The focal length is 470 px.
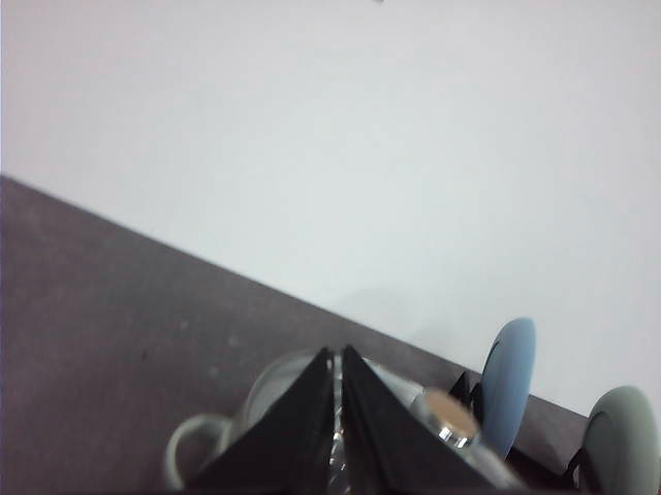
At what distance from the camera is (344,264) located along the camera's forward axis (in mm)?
821

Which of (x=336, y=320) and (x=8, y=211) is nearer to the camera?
(x=8, y=211)

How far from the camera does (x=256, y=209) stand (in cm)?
76.2

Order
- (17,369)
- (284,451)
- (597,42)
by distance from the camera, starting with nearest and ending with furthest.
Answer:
1. (284,451)
2. (17,369)
3. (597,42)

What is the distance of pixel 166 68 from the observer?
0.665m

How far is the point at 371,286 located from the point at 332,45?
0.404 m

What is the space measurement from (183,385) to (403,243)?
45.2 centimetres

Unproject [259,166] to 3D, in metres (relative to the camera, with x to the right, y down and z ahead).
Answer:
(-0.132, -0.126, 0.736)

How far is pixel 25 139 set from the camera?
676 millimetres

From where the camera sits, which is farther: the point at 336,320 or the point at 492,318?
the point at 492,318

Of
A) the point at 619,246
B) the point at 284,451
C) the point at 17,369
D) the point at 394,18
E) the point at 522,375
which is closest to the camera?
the point at 284,451

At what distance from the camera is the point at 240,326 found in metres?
0.652

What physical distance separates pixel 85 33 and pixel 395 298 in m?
0.630

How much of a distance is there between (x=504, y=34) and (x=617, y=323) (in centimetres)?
61.6

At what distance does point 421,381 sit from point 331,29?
1.872ft

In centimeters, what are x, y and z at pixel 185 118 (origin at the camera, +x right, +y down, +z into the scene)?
(-23.3, -19.0, 69.3)

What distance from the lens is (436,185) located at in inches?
30.93

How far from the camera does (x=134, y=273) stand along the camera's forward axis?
25.10 inches

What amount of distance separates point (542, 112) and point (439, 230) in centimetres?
24.9

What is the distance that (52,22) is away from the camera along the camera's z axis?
624mm

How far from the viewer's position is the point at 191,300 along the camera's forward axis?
0.648m

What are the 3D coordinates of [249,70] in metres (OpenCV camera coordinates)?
(-0.136, -0.255, 0.680)

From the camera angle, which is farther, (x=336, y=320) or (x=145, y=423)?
(x=336, y=320)
